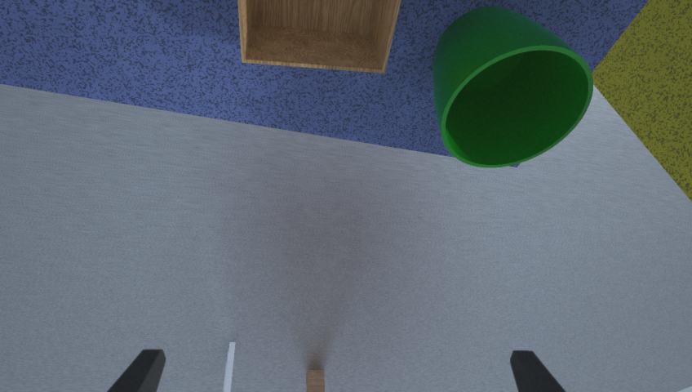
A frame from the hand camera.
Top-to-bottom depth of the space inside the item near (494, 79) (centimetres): 11.1
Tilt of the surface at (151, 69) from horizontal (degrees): 0
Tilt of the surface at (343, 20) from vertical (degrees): 90
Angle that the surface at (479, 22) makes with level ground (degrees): 79
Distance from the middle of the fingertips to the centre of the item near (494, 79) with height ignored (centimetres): 21.7
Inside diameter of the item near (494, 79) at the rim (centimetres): 13.2
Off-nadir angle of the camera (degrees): 48
